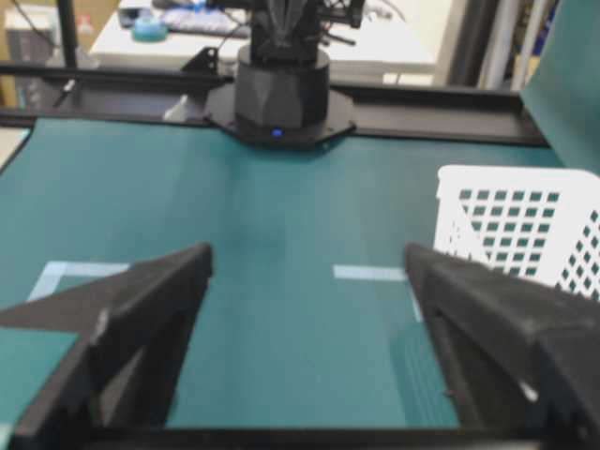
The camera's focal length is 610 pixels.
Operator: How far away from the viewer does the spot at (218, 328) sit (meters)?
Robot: 0.507m
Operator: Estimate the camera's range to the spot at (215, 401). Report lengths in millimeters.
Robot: 448mm
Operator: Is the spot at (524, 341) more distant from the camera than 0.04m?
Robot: yes
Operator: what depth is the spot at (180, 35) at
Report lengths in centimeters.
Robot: 129.9cm
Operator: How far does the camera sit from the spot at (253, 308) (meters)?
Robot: 0.529m
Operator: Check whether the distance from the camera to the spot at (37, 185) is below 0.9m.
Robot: yes
